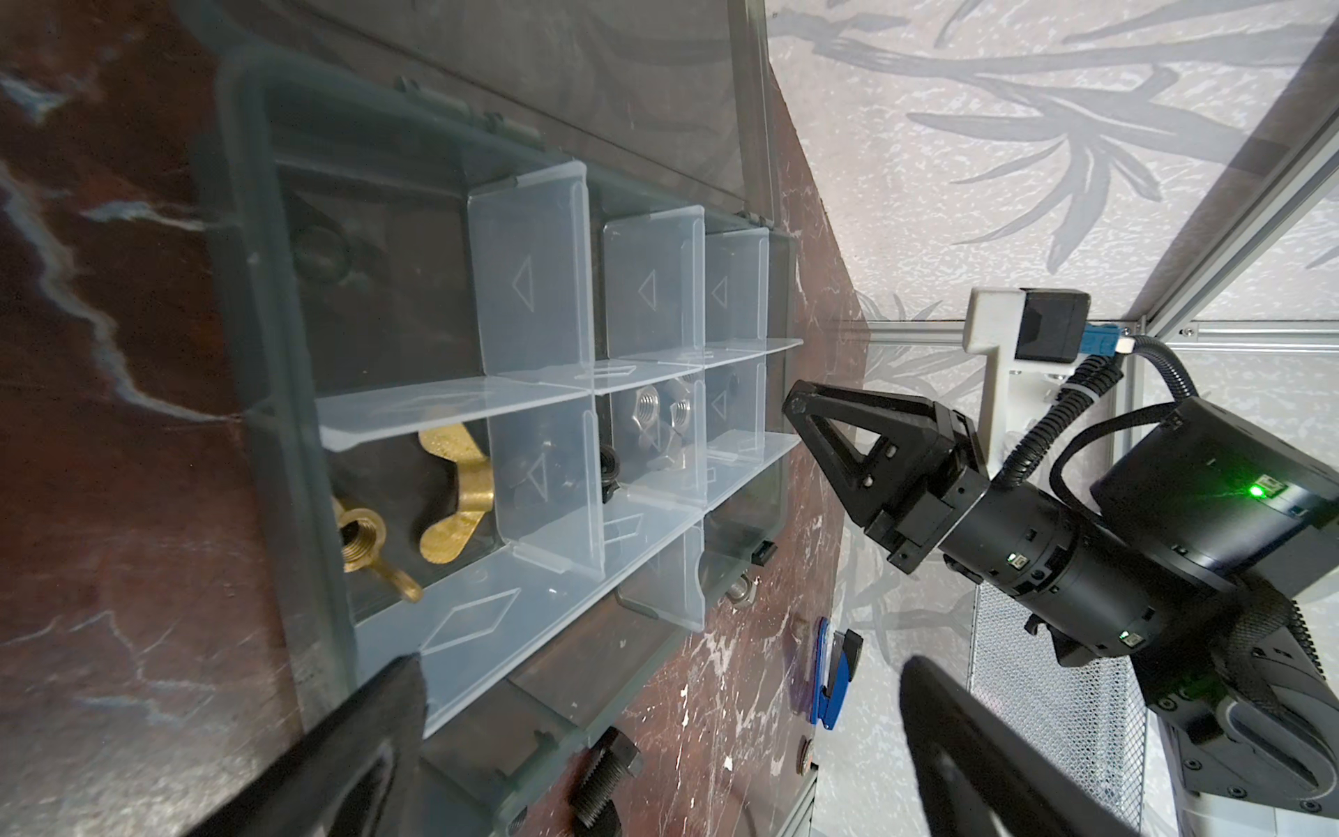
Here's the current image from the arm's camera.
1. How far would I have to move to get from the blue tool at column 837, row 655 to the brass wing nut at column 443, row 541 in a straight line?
About 70.8 cm.
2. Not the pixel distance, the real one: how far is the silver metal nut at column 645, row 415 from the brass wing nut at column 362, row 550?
About 12.8 cm.
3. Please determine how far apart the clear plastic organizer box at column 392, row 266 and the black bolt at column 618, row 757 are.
About 25.3 cm.
